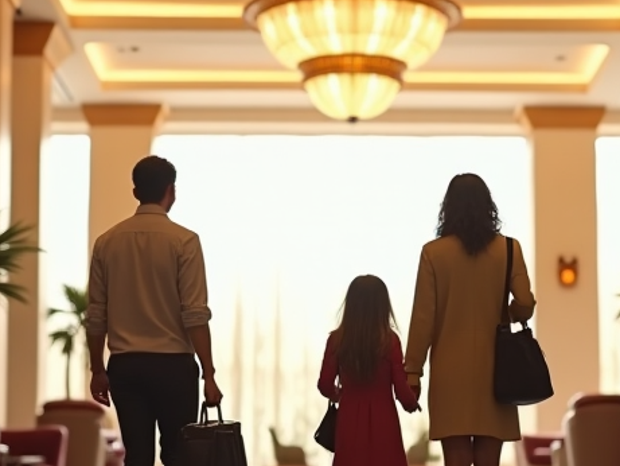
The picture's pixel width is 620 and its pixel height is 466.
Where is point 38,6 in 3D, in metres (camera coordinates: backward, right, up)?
(-15.25, -2.57, 2.14)

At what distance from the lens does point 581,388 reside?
18.8 meters

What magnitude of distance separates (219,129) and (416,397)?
14204mm

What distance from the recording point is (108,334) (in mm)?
6058

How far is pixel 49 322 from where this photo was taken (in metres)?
19.9

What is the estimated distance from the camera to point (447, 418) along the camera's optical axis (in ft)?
18.7

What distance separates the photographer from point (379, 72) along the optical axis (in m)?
14.4

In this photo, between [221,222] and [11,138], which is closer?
[11,138]

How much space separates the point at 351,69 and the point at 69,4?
133 inches

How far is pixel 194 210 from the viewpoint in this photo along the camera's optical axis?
19964 millimetres

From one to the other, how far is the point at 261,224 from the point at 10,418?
5.39 meters

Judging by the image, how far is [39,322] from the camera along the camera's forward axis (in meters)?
15.7

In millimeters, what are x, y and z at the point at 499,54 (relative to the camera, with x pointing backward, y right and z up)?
(-17924, 2129, 1999)

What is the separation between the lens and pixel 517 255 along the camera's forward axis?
588cm

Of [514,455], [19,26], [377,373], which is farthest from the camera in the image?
[514,455]

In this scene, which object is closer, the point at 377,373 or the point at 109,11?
the point at 377,373

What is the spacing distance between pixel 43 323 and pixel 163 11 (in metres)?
3.37

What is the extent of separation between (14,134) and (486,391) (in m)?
10.7

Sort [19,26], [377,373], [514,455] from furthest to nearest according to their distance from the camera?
[514,455] → [19,26] → [377,373]

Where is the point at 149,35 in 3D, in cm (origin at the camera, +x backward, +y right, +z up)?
(-1640, -163, 201)

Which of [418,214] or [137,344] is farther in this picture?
[418,214]

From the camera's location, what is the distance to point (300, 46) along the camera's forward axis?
46.0 feet

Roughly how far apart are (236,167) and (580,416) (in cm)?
768
